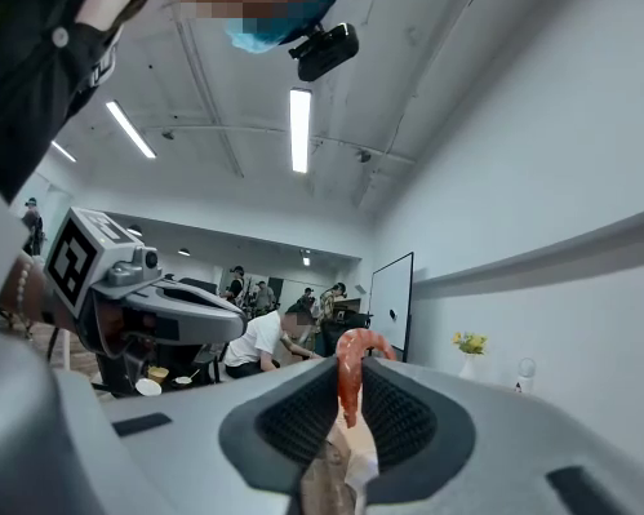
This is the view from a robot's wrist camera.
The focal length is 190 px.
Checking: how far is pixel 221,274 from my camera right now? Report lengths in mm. approx. 5512 mm
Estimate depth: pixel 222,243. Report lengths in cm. approx. 561.2 cm
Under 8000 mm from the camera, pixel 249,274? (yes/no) yes
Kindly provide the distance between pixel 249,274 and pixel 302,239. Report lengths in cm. approx. 257.9 cm
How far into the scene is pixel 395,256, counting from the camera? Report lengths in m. approx. 2.419 m
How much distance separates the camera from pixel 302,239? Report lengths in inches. approx. 142.5 in
